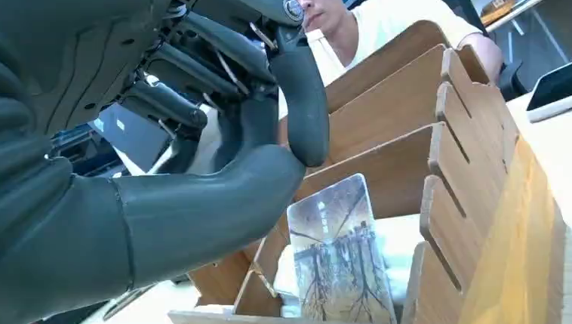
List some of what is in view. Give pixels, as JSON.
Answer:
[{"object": "card", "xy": [340, 264]}]

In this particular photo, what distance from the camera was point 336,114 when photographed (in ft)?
0.694

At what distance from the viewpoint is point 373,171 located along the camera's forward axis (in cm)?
16.2

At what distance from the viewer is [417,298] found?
0.087 meters

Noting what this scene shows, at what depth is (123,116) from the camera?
25.73 inches

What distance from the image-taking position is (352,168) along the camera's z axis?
16.7 centimetres
